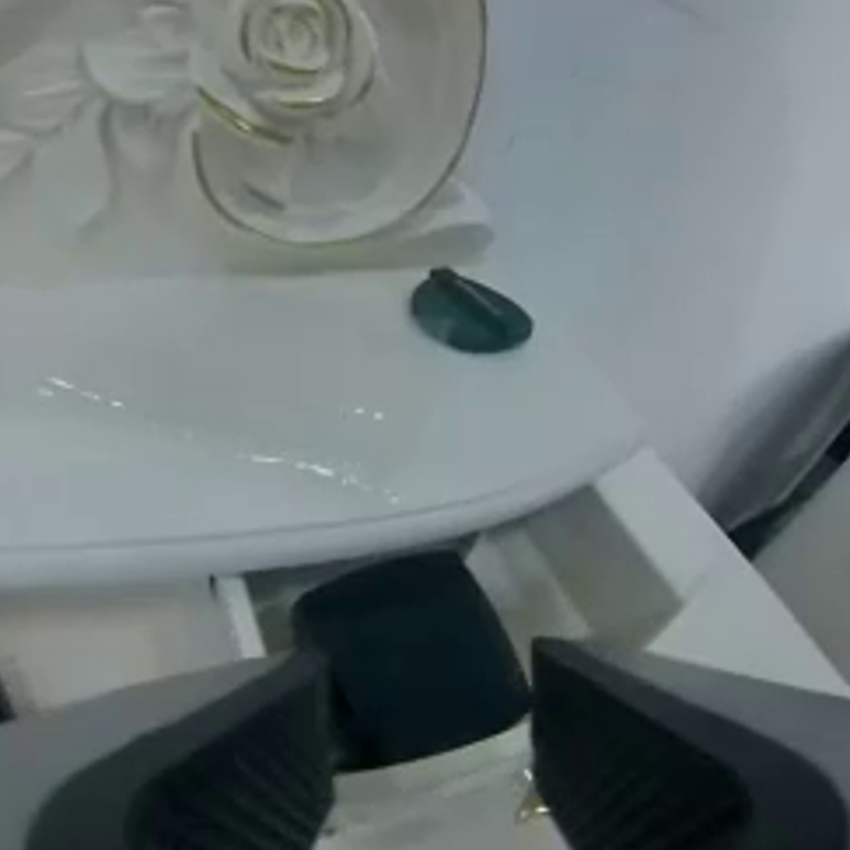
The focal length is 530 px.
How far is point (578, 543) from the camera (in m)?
0.203
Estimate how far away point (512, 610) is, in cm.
21.4
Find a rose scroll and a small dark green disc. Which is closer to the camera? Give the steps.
Rose scroll: pixel (295, 40), depth ~ 15.0 cm
Small dark green disc: pixel (473, 313), depth ~ 22.0 cm
Comparison: 15.0 < 22.0
Closer to the camera: rose scroll
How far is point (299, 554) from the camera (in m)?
0.133
